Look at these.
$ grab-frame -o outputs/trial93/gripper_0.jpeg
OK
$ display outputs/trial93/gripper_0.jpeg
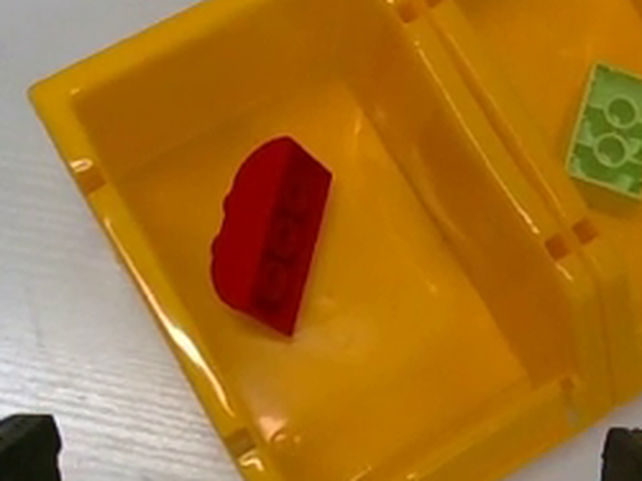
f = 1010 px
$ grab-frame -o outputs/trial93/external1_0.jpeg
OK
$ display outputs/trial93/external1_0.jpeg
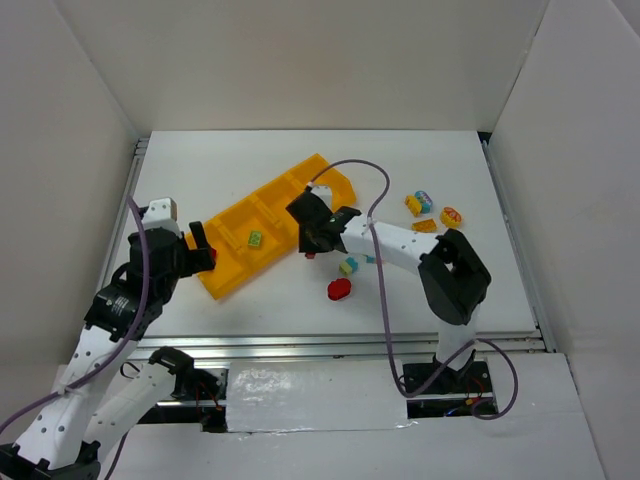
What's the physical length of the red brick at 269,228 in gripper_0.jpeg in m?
0.063 metres.
